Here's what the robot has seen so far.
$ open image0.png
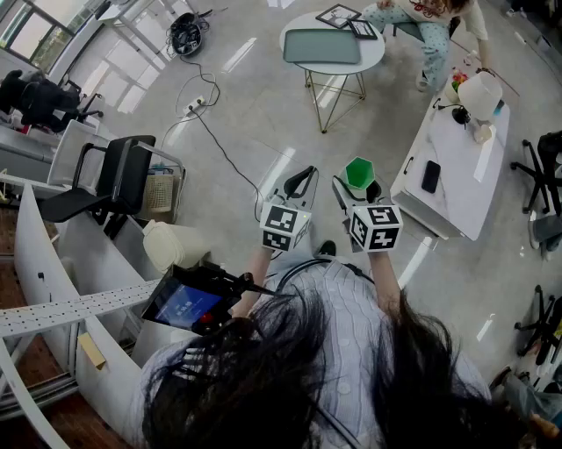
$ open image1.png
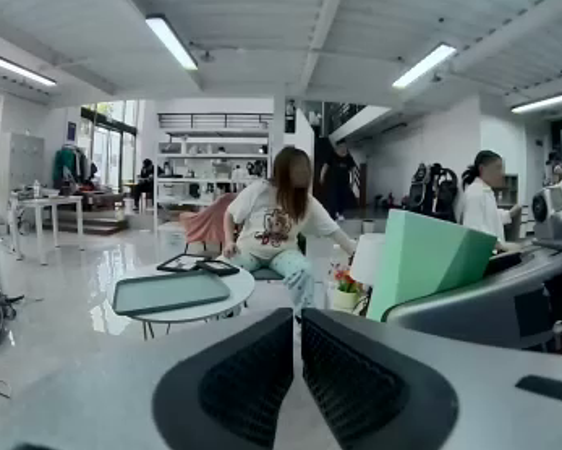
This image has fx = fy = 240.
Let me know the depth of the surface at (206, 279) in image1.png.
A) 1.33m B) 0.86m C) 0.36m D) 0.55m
B
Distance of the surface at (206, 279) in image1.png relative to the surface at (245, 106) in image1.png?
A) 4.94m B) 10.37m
A
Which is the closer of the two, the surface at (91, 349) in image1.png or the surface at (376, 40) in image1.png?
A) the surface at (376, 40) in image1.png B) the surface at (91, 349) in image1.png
B
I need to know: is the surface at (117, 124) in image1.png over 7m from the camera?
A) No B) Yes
A
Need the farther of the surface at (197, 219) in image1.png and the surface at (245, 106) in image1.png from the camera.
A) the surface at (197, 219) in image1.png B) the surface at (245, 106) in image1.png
B
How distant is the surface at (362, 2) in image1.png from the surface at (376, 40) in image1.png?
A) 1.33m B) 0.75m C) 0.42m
B
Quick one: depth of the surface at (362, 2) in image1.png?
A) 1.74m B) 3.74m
A
